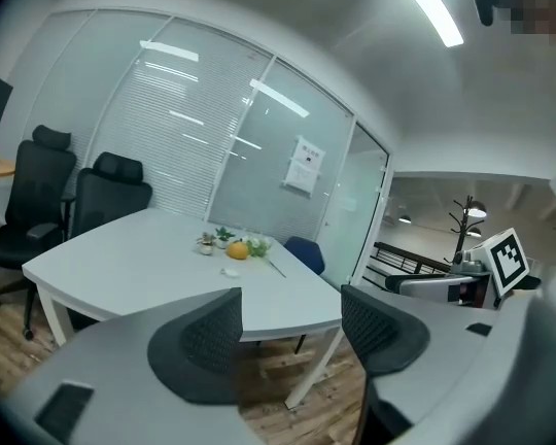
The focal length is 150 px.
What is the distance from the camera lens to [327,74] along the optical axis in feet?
4.158

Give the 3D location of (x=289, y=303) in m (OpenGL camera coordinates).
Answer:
(0.034, -0.261, -0.473)

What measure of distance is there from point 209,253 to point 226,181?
2.384 ft

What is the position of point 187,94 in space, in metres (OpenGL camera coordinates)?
(-0.721, 0.962, -0.897)

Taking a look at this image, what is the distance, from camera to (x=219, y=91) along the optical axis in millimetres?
978

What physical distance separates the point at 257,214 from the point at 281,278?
787 mm

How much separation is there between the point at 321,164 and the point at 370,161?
96.0 centimetres

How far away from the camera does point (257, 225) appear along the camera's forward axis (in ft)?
4.477

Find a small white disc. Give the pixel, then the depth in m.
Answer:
(231,273), 0.535 m

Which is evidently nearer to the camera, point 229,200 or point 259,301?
point 259,301

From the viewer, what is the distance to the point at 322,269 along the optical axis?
4.323 ft

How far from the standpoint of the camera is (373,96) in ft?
5.057

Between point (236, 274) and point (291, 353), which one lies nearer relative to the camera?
point (236, 274)

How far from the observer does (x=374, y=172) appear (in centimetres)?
191.2

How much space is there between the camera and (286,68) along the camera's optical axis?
1105mm

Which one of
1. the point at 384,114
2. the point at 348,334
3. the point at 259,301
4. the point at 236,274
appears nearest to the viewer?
the point at 348,334

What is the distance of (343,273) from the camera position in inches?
80.19

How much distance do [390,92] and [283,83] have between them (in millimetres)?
2007
